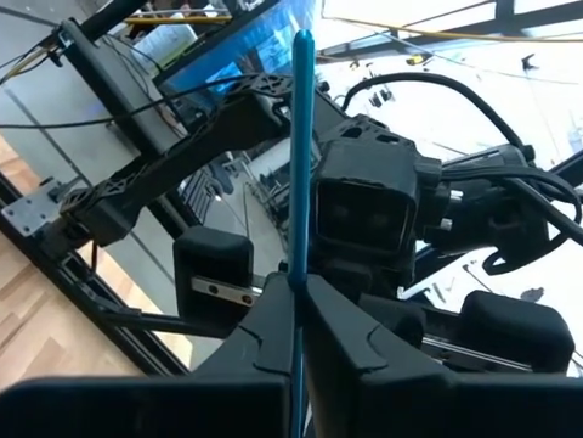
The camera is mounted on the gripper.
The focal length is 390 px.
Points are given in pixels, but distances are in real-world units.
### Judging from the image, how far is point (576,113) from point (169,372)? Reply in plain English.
Close to 3.488 m.

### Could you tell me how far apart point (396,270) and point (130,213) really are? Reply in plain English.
Around 0.452 m, point to point.

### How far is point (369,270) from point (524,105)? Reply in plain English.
About 3.552 m apart.

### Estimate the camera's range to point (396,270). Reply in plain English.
Around 0.197 m.

